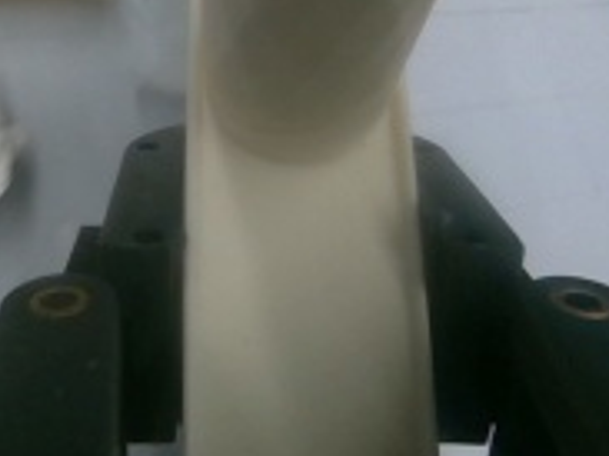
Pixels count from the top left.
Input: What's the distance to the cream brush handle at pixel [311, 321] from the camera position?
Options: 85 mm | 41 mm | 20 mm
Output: 85 mm
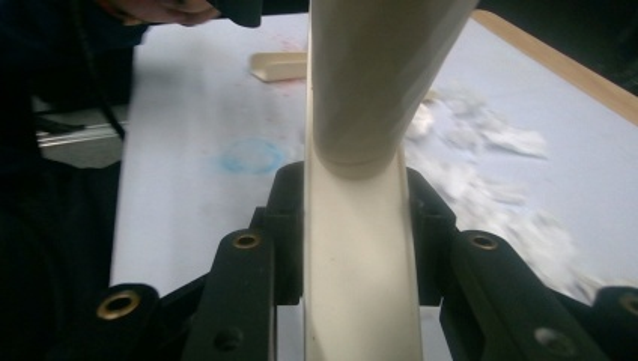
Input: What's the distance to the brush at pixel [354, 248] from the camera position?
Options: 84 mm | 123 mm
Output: 84 mm
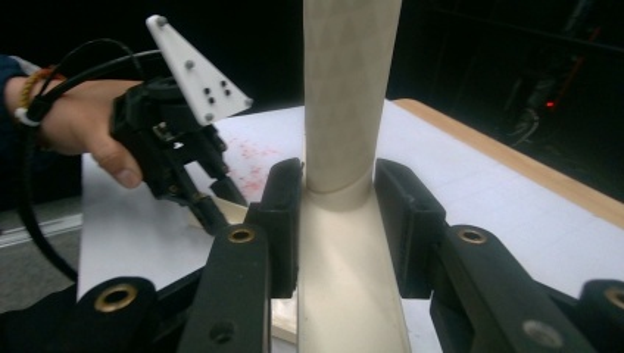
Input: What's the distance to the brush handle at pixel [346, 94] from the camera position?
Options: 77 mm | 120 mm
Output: 77 mm
